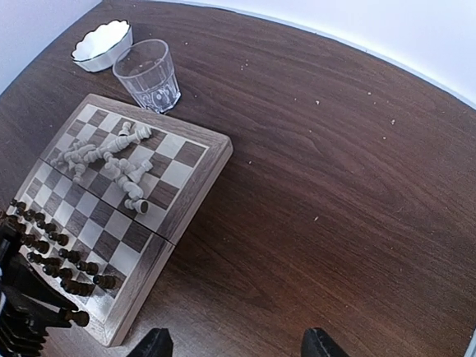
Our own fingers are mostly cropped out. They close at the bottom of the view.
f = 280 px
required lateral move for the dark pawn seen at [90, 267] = left
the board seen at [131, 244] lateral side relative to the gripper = left
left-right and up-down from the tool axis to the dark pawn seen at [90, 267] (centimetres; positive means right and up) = [-16.6, -10.4]
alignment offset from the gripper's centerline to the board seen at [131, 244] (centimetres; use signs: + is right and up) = [-11.5, -8.3]
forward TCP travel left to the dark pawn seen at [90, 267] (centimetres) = 16.6
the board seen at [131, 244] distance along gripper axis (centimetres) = 18.7
